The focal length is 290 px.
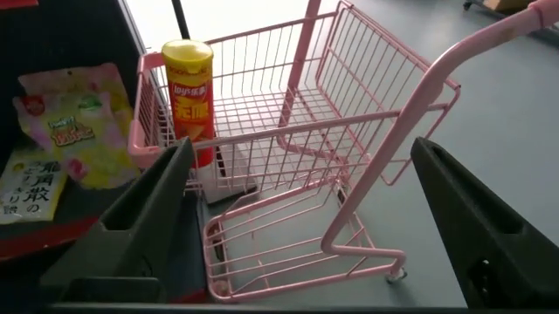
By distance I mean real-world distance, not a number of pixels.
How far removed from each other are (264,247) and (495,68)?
6.826 ft

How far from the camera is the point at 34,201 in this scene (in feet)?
1.871

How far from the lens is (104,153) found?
1.856 feet

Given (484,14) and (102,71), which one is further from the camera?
(484,14)

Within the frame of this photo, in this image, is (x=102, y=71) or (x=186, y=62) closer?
(x=186, y=62)

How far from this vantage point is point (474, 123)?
1621mm

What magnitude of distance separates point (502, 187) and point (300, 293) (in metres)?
1.075

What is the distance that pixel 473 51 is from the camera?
339mm

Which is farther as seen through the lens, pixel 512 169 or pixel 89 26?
pixel 512 169

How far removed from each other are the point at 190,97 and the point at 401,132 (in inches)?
11.96

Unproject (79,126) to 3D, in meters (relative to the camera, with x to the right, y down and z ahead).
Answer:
(-0.368, -0.054, 0.530)

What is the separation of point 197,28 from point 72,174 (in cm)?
190.0

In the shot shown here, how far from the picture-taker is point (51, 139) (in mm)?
538

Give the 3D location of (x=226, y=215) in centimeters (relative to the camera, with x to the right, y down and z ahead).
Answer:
(-18.3, 21.7, 103.0)

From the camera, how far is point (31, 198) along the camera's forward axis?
0.573 metres

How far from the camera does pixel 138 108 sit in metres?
0.448

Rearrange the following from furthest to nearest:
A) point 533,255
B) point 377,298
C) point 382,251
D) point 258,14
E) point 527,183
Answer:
point 258,14
point 527,183
point 377,298
point 382,251
point 533,255

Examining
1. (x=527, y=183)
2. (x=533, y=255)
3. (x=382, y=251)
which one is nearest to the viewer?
(x=533, y=255)

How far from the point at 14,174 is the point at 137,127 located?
0.419m

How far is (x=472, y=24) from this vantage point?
248.9 cm

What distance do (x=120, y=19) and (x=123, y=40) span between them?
0.039 metres

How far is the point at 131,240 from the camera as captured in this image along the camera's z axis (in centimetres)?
7.3

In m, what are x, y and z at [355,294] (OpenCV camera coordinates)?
(0.276, 0.495, 1.015)
